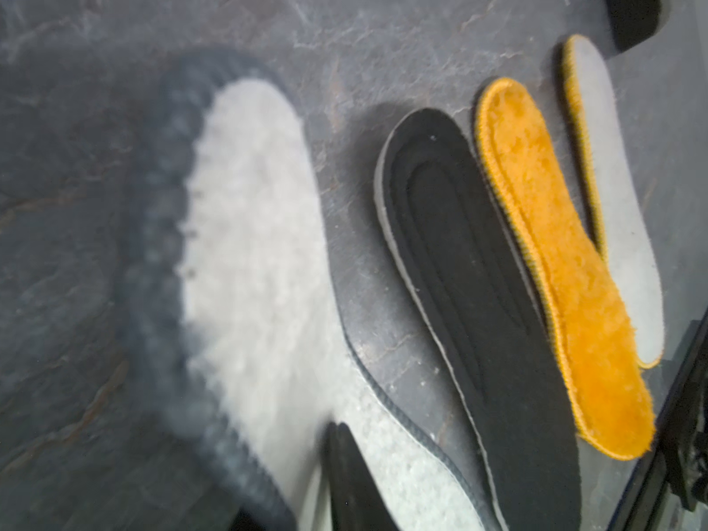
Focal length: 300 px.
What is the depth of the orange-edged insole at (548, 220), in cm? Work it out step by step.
Physical span ≈ 23.7 cm
Endpoints: (497, 80), (634, 457)
Span in the image = √((634 − 497)² + (457 − 80)²) = 401 px
Distance from the camera = focal length × physical span / span in the image = 300 × 23.7 / 401 = 17.7 cm
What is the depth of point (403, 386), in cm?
12.2
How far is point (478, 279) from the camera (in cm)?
13.8
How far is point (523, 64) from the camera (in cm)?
17.6
